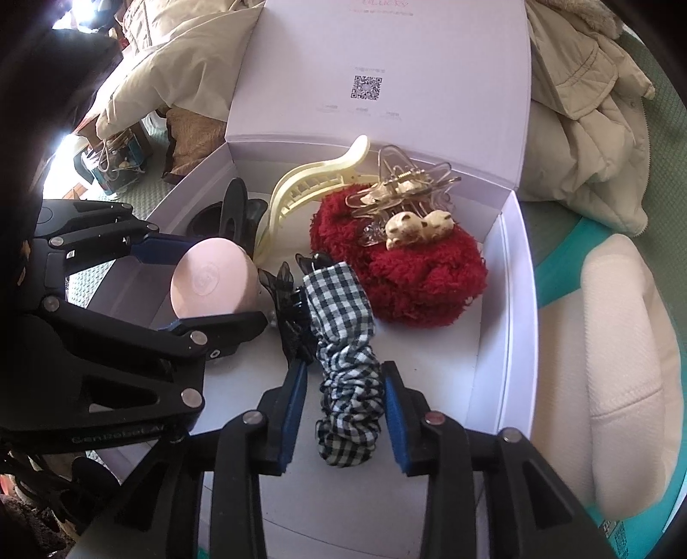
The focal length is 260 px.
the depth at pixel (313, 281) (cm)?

Around 12.1 cm.

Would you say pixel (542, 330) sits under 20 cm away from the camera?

Yes

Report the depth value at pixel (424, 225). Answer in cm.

It's roughly 11.7 cm from the lens.

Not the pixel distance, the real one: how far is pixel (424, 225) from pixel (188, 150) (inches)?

About 10.8 in apart.

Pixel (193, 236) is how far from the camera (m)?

Pixel (193, 236) sits about 0.162 m away.

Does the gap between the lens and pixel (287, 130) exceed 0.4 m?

No

